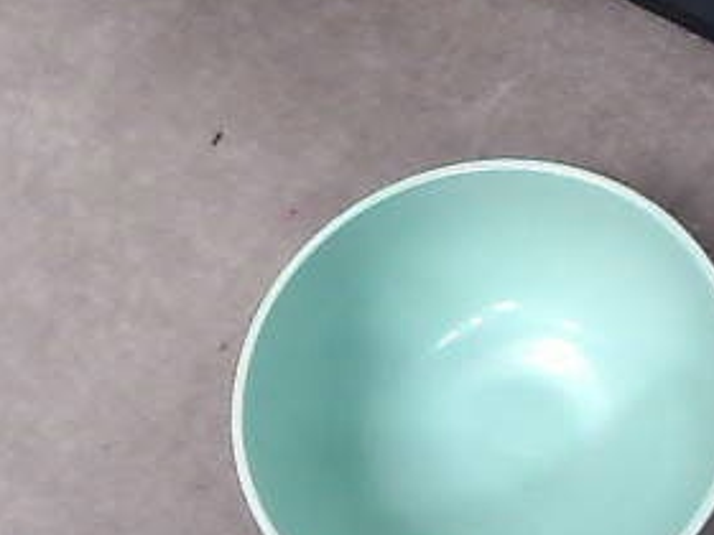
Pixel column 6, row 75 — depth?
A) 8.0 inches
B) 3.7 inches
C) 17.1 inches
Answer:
C
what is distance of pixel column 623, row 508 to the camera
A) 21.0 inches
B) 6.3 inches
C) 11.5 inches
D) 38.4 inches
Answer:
C
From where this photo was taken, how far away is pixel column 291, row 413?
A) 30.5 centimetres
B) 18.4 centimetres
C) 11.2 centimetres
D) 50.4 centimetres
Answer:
A
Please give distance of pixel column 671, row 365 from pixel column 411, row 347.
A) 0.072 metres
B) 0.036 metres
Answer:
A
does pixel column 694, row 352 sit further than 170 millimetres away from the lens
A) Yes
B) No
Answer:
A
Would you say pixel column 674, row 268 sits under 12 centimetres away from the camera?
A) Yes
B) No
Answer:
B
